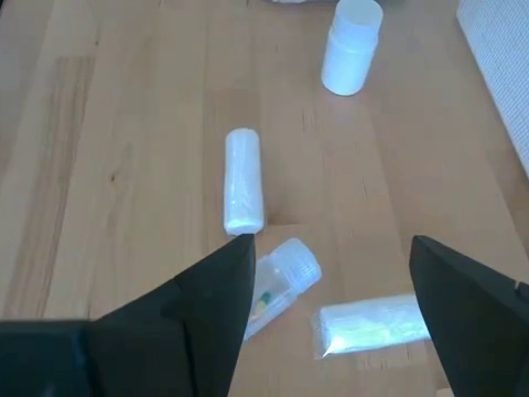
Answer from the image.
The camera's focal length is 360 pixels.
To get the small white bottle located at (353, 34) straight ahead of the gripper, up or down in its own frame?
up
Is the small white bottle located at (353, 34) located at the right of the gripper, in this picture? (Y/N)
Y
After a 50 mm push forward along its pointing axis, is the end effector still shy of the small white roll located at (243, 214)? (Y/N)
Y
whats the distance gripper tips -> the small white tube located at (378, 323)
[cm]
11.9
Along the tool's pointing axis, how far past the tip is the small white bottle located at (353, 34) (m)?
0.193
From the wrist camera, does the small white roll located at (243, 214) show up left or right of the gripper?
left
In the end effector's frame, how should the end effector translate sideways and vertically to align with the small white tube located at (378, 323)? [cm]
right: 3.5 and down: 8.5
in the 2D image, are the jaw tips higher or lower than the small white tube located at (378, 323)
higher
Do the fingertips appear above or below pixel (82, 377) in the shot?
above
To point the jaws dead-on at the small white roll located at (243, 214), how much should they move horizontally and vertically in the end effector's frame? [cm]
left: 4.8 and down: 3.6
